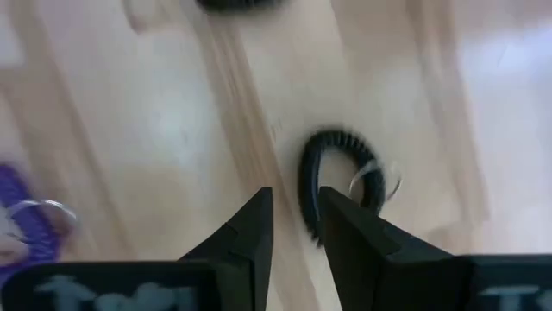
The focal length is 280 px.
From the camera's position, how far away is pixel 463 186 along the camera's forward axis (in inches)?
5.61

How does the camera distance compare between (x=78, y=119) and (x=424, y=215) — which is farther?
(x=424, y=215)

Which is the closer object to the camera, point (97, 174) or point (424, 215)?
point (97, 174)

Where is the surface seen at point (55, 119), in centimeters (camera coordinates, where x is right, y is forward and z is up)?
(-9.1, 11.5, 1.5)

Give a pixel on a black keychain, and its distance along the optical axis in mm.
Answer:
[332,174], 133 mm

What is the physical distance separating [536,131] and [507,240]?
0.059m

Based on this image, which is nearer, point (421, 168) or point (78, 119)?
point (78, 119)

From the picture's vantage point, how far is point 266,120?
5.00 inches

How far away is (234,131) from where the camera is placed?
125mm

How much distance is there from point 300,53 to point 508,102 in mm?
111

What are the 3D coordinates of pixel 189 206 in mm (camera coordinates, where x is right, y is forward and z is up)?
(-38, 125, -22)

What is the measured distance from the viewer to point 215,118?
12.4 cm

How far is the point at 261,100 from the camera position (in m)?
0.126

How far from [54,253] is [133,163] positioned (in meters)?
0.050

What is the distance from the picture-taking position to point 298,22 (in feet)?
0.412

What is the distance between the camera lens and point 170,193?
0.124 meters

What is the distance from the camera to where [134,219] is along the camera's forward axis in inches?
4.83

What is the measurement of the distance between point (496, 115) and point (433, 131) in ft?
0.118
